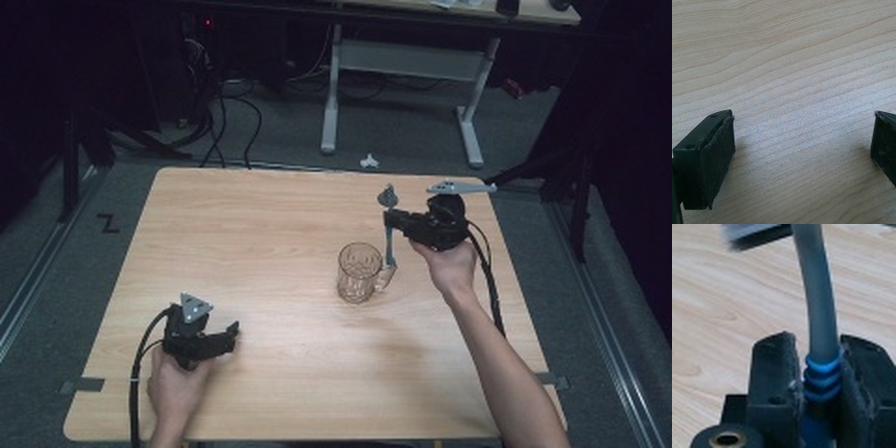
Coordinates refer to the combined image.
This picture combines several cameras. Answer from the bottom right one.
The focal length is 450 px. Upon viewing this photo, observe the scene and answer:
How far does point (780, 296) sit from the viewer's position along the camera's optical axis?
0.416m

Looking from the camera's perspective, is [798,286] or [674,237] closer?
[798,286]

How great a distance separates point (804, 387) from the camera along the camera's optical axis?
0.313 ft

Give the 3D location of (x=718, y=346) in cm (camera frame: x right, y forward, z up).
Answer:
(-5.7, 38.8, -0.9)

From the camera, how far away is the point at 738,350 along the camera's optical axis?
380 millimetres

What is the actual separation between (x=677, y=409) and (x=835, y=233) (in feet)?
0.797

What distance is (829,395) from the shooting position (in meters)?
0.095

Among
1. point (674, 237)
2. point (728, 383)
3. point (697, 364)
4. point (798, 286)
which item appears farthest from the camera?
point (674, 237)

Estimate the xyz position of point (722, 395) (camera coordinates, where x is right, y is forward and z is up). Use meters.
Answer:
(-0.048, 0.348, -0.047)

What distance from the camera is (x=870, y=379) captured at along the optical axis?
8.4 cm

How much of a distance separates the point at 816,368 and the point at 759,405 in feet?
0.068

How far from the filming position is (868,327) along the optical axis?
0.363 m

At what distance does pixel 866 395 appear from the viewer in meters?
0.081

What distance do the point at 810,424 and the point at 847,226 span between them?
0.398 m

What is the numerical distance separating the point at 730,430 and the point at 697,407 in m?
0.280

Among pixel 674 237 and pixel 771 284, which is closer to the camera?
pixel 771 284

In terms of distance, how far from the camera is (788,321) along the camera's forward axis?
390mm
